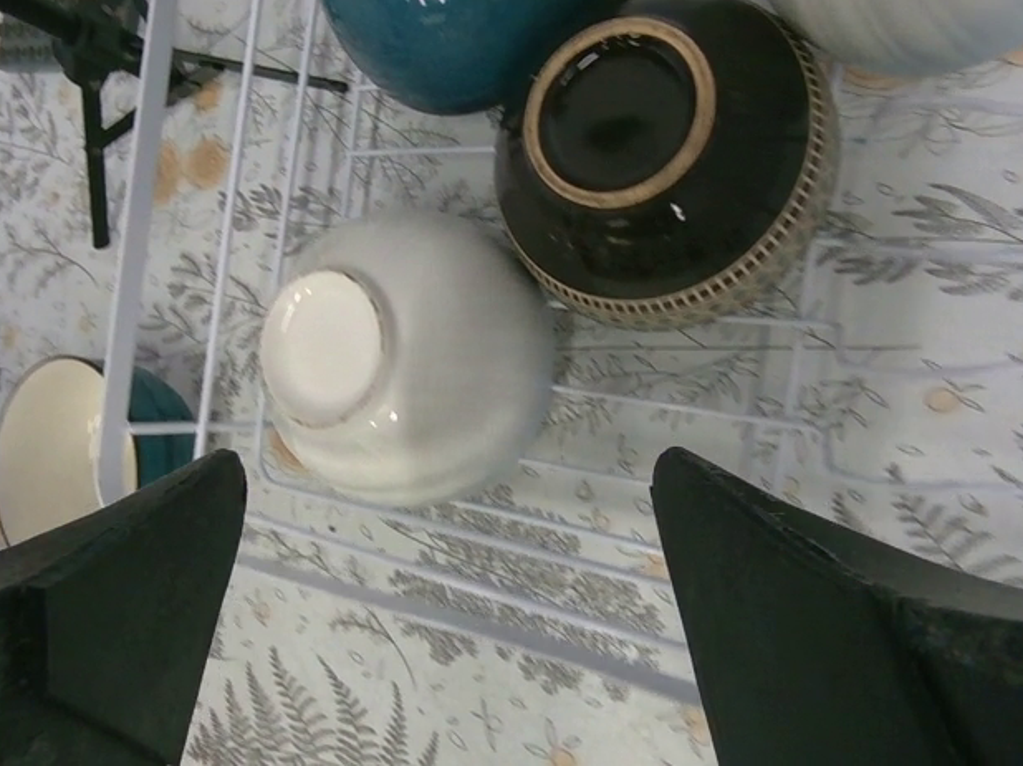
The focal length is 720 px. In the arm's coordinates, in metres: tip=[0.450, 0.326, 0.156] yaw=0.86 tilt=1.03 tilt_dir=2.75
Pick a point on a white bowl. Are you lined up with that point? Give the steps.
White bowl: at (408, 323)
Spot straight below the gripper: (631, 446)
Error right in the picture ≈ -0.049 m
Error up in the picture ≈ 0.041 m
Picture right, in the arm's axes = (cos(yaw), sin(yaw)) = (cos(0.86), sin(0.86)) = (0.652, 0.758)
Picture up, in the arm's axes = (-sin(yaw), cos(yaw)) = (-0.758, 0.652)
Move = error right × picture right + error up × picture up = -0.049 × (0.652, 0.758) + 0.041 × (-0.758, 0.652) = (-0.063, -0.010) m
Target = tip + move = (0.450, 0.326) + (-0.063, -0.010) = (0.387, 0.316) m
Length of the move = √((-0.063)² + (-0.010)²) = 0.064 m
Lined up (within 0.02 m)? 0.064 ≥ 0.02, so no
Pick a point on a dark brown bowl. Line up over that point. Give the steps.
Dark brown bowl: at (666, 162)
Spot straight below the gripper: (631, 446)
Error right in the picture ≈ 0.034 m
Error up in the picture ≈ 0.078 m
Picture right, in the arm's axes = (cos(yaw), sin(yaw)) = (cos(0.86), sin(0.86)) = (0.652, 0.758)
Picture up, in the arm's axes = (-sin(yaw), cos(yaw)) = (-0.758, 0.652)
Move = error right × picture right + error up × picture up = 0.034 × (0.652, 0.758) + 0.078 × (-0.758, 0.652) = (-0.037, 0.077) m
Target = tip + move = (0.450, 0.326) + (-0.037, 0.077) = (0.413, 0.403) m
Length of the move = √((-0.037)² + 0.077²) = 0.085 m
Lined up already (within 0.02 m)? 0.085 ≥ 0.02, so no
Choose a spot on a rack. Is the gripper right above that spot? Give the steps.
Rack: at (330, 558)
Spot straight below the gripper: (631, 446)
Error right in the picture ≈ -0.146 m
Error up in the picture ≈ -0.054 m
Picture right, in the arm's axes = (cos(yaw), sin(yaw)) = (cos(0.86), sin(0.86)) = (0.652, 0.758)
Picture up, in the arm's axes = (-sin(yaw), cos(yaw)) = (-0.758, 0.652)
Move = error right × picture right + error up × picture up = -0.146 × (0.652, 0.758) + (-0.054) × (-0.758, 0.652) = (-0.054, -0.146) m
Target = tip + move = (0.450, 0.326) + (-0.054, -0.146) = (0.396, 0.180) m
Length of the move = √((-0.054)² + (-0.146)²) = 0.156 m
Lined up (within 0.02 m)? 0.156 ≥ 0.02, so no
